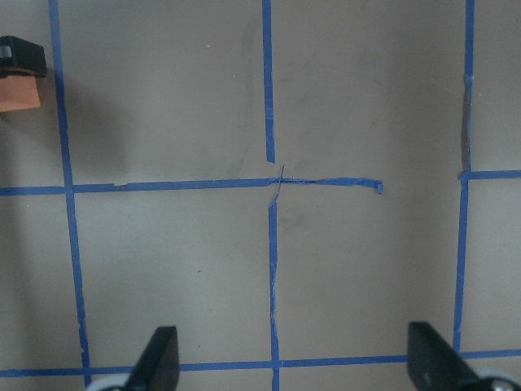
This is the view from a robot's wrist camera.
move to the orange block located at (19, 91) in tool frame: Left: 28.9 centimetres; up: 14.8 centimetres; forward: 27.8 centimetres
